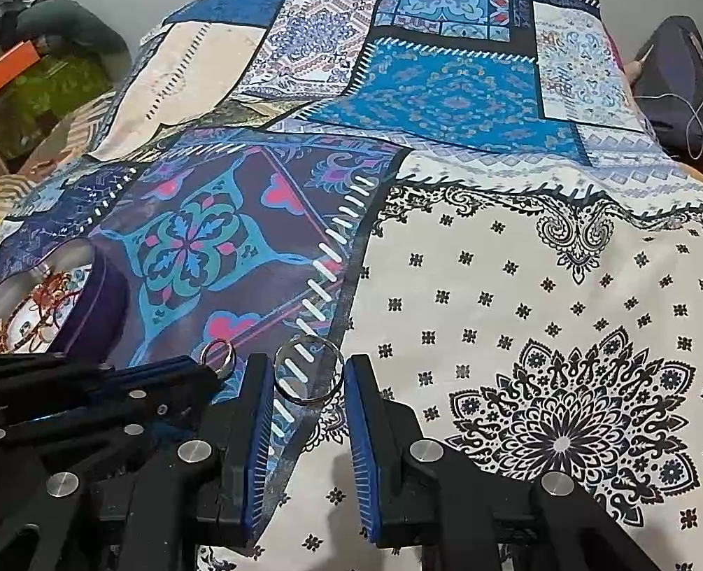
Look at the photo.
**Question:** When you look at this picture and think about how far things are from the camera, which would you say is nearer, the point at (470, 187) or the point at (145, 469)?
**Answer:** point at (145, 469)

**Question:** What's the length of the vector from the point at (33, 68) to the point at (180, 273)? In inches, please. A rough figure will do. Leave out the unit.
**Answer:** 62

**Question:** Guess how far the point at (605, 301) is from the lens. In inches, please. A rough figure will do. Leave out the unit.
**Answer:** 7

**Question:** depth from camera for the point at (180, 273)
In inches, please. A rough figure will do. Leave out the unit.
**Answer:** 9

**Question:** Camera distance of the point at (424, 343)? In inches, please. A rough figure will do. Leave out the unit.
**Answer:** 8

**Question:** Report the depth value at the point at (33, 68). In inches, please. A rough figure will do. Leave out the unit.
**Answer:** 44

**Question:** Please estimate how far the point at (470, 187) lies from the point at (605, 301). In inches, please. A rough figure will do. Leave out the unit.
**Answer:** 4

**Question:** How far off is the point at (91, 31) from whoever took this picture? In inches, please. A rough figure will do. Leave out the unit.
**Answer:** 48

